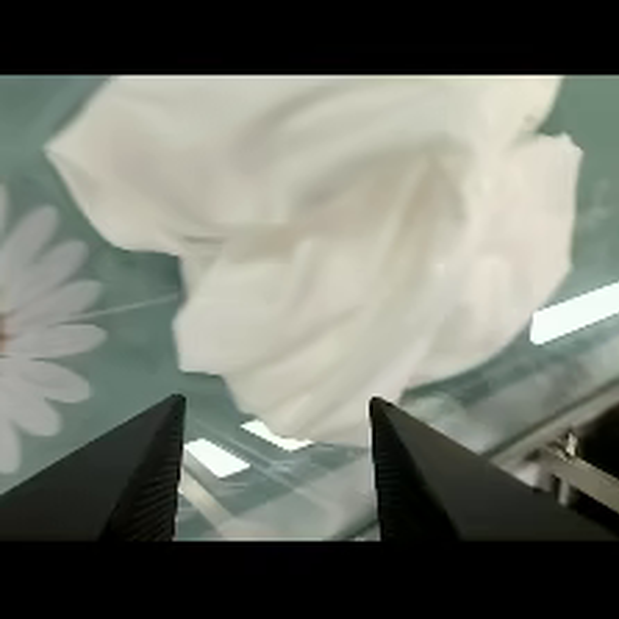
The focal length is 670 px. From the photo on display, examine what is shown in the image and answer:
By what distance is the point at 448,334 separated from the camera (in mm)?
424

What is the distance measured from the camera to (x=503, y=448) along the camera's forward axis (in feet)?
1.686

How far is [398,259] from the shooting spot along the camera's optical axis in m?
0.378

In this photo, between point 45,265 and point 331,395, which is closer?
point 45,265

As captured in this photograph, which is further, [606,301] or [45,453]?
[606,301]

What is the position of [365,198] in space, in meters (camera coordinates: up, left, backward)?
(0.060, -0.030, -0.361)

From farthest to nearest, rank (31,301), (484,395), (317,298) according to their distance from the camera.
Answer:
(484,395) > (317,298) > (31,301)

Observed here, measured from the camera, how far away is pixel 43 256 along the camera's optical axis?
0.860 feet

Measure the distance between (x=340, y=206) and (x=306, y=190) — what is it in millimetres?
24

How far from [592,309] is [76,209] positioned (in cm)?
44.8

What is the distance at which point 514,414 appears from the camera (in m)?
0.516

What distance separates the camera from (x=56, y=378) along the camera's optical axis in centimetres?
27.1

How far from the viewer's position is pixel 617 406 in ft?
2.046

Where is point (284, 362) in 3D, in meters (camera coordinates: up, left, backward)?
(-0.027, 0.013, -0.338)

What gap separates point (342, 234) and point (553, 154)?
213mm

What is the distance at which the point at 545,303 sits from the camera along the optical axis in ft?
1.688

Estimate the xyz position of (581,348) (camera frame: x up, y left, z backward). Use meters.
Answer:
(-0.033, -0.229, -0.568)

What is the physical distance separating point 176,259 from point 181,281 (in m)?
0.011

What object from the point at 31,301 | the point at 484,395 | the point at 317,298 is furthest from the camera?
the point at 484,395

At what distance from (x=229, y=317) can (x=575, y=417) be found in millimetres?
387

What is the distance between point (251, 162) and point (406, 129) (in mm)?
102

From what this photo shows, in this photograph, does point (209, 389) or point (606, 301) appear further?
point (606, 301)

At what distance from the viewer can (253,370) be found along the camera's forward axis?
12.92 inches
